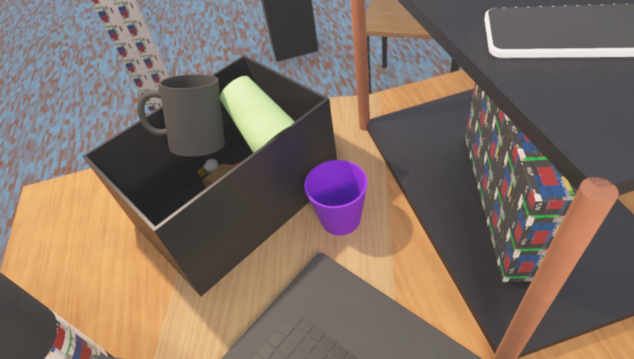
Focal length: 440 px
From this vantage point, how far off is the mug at (x=188, y=114)? Reply in plain English. Answer: That's 59.4 centimeters.
What's the z-distance of the surface at (x=567, y=193) from the camera? Reply in plain English. Answer: Around 44.9 centimeters.
Which is nearer to the camera, would you say: the surface at (x=593, y=57) or the bulb at (x=208, y=167)? Reply in plain English. Answer: Pretty sure it's the surface at (x=593, y=57).
Does the surface at (x=511, y=197) or the cup at (x=336, y=191) sit farther from the camera? Reply in plain English. Answer: The cup at (x=336, y=191).
Could you work out the distance between the bulb at (x=208, y=167) and the cup at (x=336, y=191)? Reply in plain English. Answer: The distance is about 20.8 centimeters.
What's the range from the camera to the surface at (x=358, y=342)? Reply in plain English. Answer: Estimated at 55.2 centimeters.
Could you tell me how far apart the mug at (x=188, y=114) and the surface at (x=511, y=197) really are? Reply in plain English. Answer: Roughly 43.1 centimeters in a straight line.
